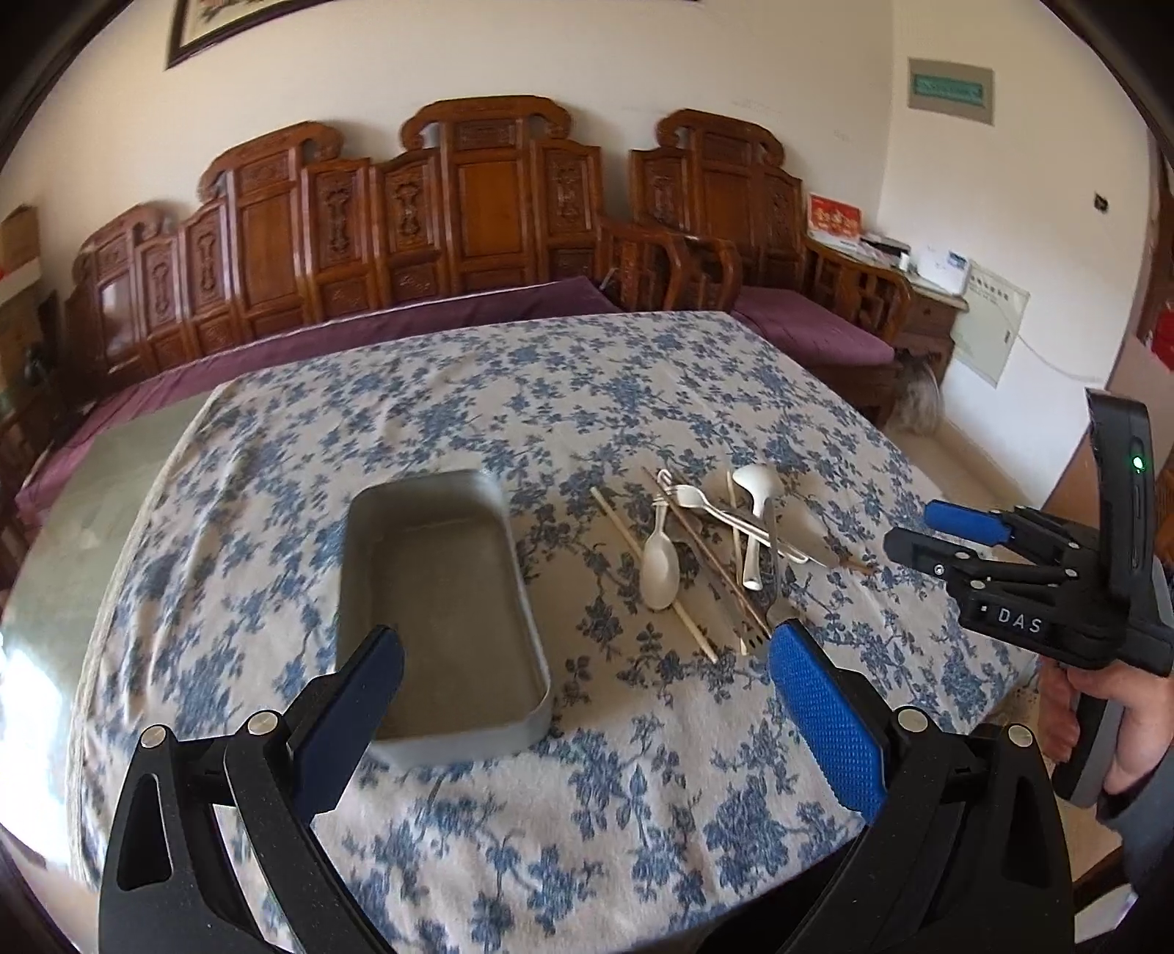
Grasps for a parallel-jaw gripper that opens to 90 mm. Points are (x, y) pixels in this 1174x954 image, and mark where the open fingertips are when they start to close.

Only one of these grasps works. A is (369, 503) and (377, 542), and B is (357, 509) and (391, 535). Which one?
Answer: B

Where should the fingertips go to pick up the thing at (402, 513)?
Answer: [[329, 565], [387, 558]]

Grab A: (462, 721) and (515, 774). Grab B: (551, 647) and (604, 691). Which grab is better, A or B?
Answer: A

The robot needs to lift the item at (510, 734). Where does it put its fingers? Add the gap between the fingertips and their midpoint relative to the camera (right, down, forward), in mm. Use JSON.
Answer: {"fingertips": [[469, 725], [500, 771]], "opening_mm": 32, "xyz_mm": [-57, 138, 219]}

